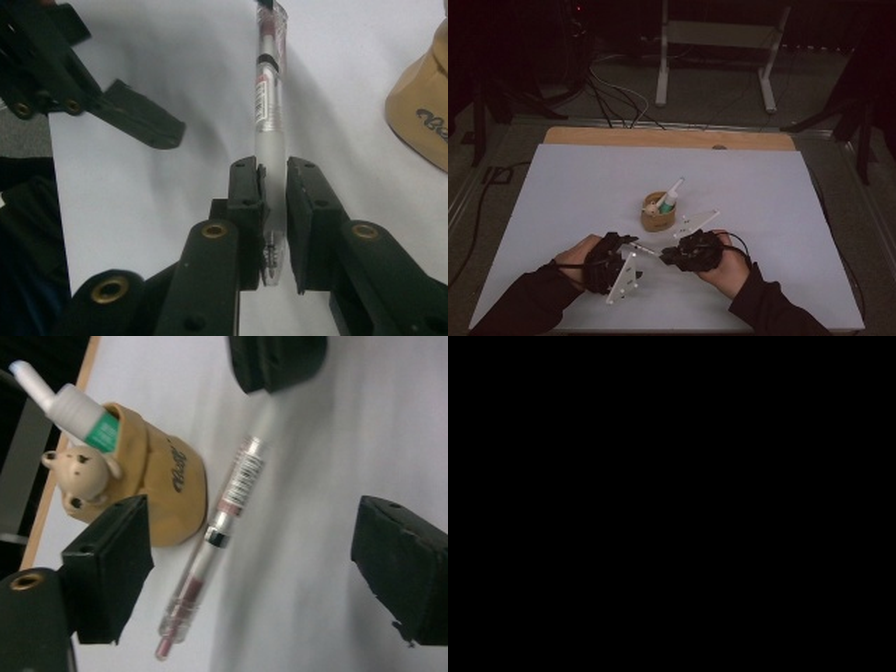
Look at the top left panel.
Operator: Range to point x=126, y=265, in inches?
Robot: 7.1 in
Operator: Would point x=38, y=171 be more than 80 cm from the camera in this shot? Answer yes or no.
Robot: no
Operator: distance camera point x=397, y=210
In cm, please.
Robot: 16.5 cm
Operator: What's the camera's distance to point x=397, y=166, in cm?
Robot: 17.6 cm
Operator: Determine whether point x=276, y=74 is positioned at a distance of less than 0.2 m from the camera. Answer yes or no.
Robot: yes
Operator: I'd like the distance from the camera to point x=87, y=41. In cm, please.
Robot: 27.6 cm
